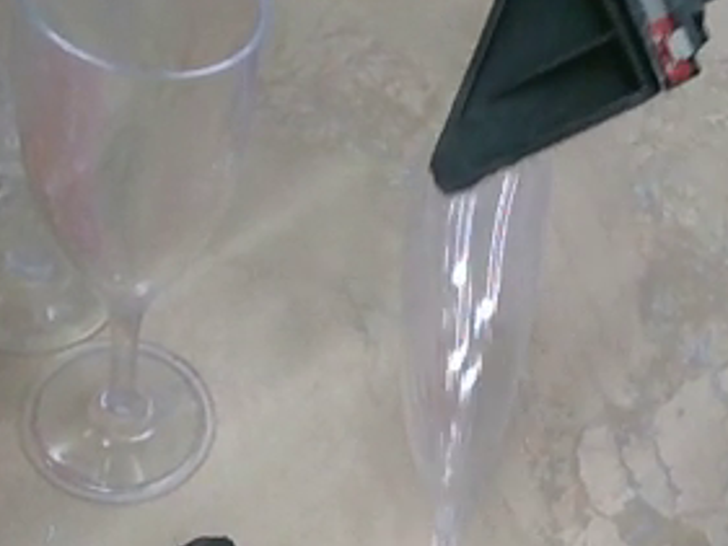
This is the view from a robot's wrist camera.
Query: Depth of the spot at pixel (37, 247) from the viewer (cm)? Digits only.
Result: 44.4
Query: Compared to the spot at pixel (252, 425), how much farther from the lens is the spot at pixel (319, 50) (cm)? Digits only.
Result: 13.0
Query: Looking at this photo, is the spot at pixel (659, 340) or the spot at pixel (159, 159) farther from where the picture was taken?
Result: spot at pixel (659, 340)
